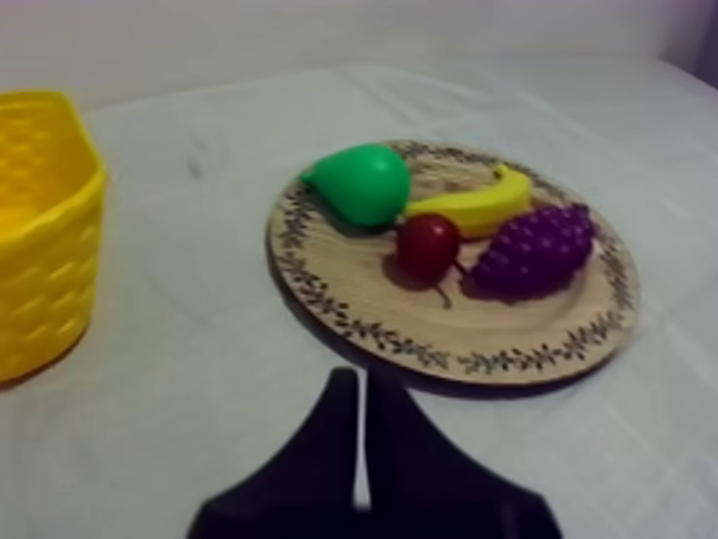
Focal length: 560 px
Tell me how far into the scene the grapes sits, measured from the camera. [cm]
40.9 cm.

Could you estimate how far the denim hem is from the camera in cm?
I can't find the denim hem in this picture.

